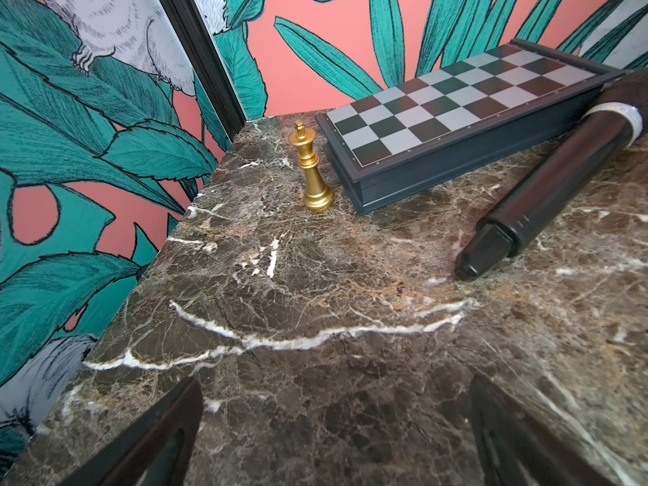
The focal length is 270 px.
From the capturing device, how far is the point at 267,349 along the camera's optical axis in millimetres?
192

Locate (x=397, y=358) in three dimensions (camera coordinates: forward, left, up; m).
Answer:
(0.167, -0.045, -0.066)

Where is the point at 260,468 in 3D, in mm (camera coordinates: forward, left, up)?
(151, 34, -114)

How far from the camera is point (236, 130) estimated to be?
460 millimetres

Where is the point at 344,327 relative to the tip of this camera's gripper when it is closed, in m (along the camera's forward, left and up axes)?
(0.091, -0.011, -0.006)

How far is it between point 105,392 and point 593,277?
1.104 ft

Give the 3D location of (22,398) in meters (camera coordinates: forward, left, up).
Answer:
(0.234, 0.248, -0.120)

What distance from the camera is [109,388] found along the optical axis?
0.20 m

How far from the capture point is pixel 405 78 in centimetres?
37.5

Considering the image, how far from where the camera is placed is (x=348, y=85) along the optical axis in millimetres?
397

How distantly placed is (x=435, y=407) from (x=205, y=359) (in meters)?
0.15

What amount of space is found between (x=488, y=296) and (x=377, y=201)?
110 mm

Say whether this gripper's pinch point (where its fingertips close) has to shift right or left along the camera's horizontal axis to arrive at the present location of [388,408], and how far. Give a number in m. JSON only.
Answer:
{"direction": "right", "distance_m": 0.033}

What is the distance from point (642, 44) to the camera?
0.30m

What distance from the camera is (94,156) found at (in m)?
0.28

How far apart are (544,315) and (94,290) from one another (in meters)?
0.38

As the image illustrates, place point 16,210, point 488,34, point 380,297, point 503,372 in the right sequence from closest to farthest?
1. point 503,372
2. point 380,297
3. point 16,210
4. point 488,34

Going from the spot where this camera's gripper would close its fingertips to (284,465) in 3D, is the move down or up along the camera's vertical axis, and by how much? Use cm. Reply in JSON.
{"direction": "down", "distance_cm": 6.3}

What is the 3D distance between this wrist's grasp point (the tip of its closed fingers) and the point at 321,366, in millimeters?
83

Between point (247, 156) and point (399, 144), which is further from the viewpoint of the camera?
point (247, 156)

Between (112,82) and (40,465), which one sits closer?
(40,465)

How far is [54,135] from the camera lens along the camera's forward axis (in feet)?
0.82

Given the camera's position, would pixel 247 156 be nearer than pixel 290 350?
No

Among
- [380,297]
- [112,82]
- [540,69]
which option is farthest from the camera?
[112,82]

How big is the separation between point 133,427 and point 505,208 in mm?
211

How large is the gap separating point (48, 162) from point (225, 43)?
0.27 m

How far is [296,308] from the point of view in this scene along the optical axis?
206 millimetres
